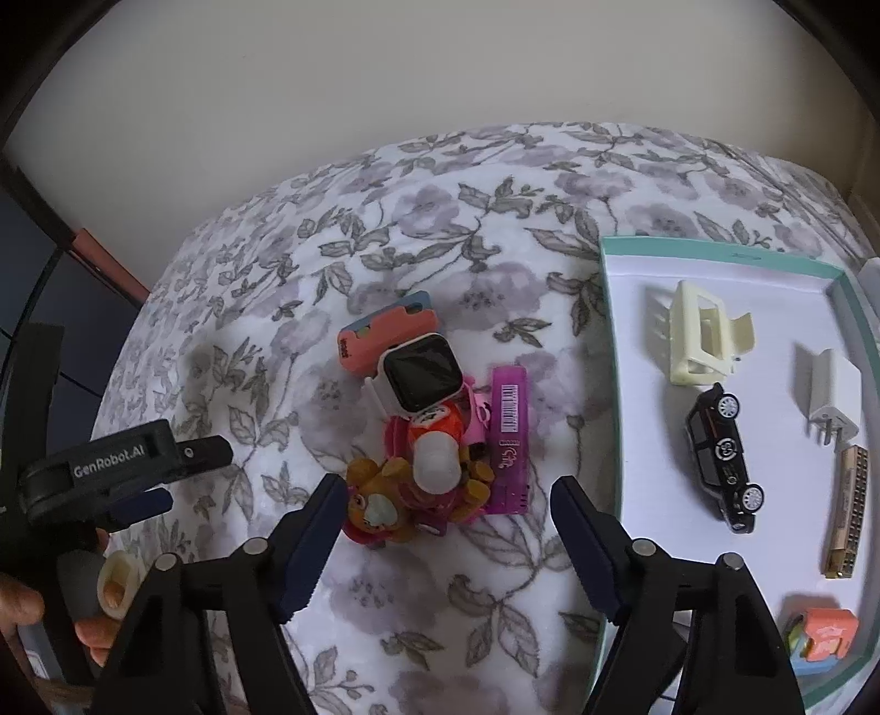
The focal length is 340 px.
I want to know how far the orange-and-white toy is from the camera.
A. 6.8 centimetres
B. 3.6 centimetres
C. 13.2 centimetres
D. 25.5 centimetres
C.
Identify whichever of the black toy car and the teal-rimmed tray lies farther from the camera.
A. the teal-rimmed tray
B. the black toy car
A.
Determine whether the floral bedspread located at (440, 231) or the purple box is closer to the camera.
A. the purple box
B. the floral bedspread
A.
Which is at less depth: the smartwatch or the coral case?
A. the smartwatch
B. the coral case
A.
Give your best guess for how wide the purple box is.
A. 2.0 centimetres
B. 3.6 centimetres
A.
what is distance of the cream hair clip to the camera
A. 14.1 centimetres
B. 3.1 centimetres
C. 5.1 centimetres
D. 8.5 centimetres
A.
